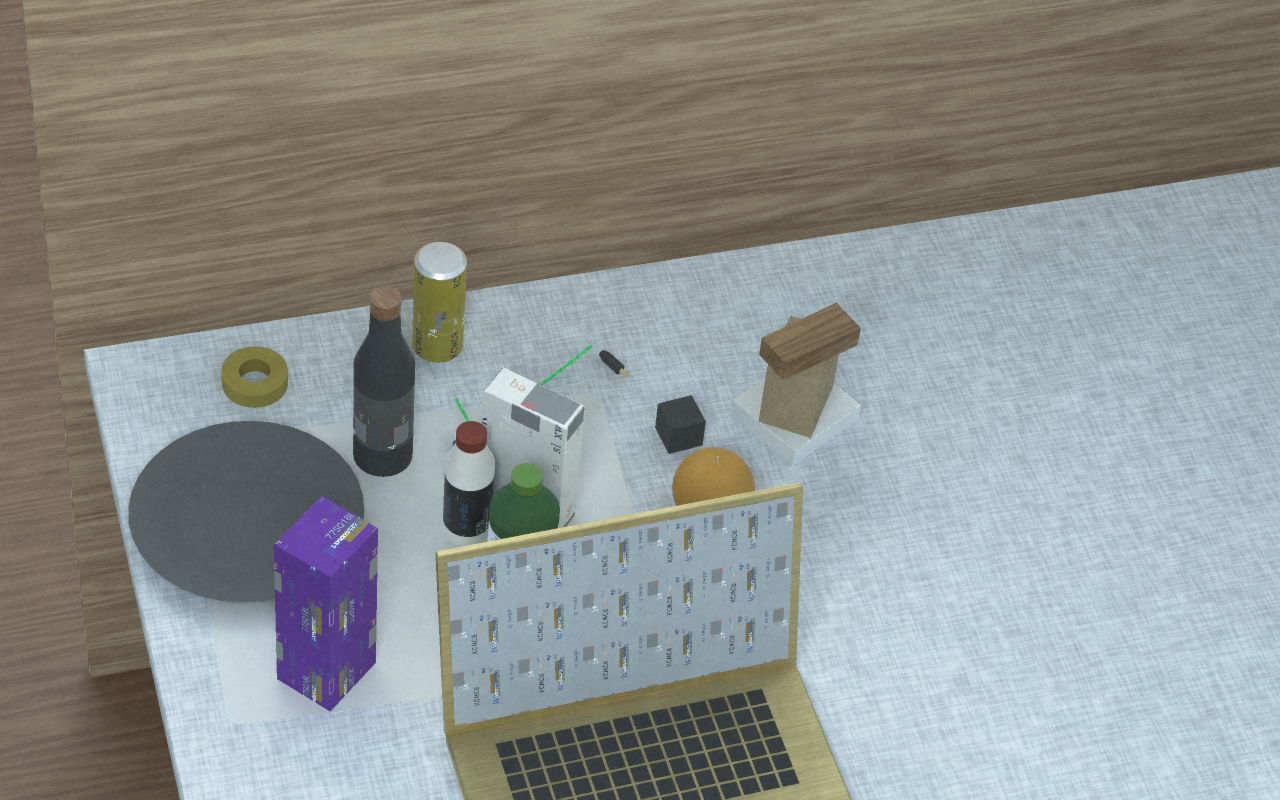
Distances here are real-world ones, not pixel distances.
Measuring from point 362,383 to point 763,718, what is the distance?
50.8cm

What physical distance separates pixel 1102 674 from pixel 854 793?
0.292 metres

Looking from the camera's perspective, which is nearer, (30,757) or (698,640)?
(698,640)

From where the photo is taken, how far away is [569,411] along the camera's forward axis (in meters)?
2.953

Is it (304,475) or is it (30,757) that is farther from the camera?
(30,757)

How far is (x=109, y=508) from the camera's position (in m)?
3.709

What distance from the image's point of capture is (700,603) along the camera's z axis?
2.888 m

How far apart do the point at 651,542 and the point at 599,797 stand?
24.2 centimetres

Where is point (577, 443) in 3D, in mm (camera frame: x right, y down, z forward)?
(-61, 42, 2990)

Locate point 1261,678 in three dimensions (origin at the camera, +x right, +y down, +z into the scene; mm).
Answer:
(607, 272, 3013)

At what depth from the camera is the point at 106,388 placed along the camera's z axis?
3151 millimetres

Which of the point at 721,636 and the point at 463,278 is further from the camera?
the point at 463,278

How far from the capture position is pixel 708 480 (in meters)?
3.034

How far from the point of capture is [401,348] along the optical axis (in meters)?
2.988

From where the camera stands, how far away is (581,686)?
2900mm

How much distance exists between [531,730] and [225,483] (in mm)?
425

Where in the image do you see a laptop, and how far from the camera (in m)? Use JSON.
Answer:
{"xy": [634, 659], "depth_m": 2.902}

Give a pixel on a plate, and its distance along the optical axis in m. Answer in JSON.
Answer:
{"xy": [232, 504], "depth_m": 3.057}

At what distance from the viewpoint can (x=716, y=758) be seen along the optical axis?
2888mm
